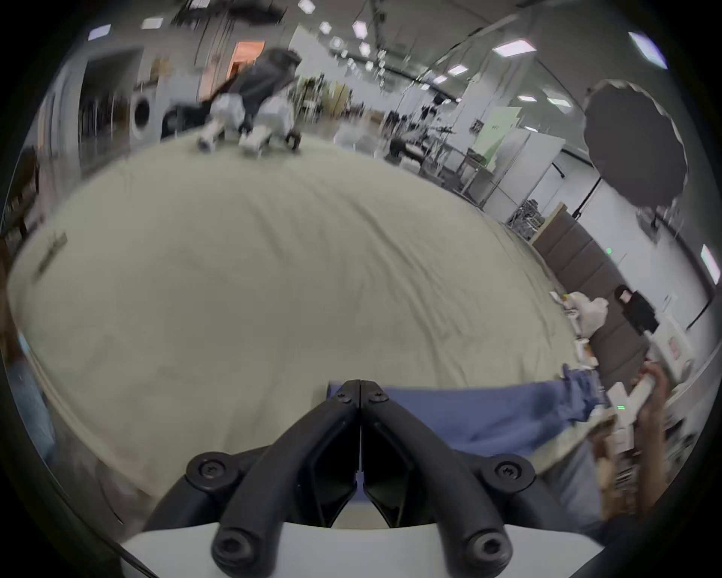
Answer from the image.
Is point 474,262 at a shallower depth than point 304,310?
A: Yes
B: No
B

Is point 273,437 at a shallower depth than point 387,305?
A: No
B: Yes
B

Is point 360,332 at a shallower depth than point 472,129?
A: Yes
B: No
A

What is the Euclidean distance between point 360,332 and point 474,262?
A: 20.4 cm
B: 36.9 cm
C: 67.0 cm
B

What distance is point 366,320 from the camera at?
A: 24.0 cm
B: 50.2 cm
A

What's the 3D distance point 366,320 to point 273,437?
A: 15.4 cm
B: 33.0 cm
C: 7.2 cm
A

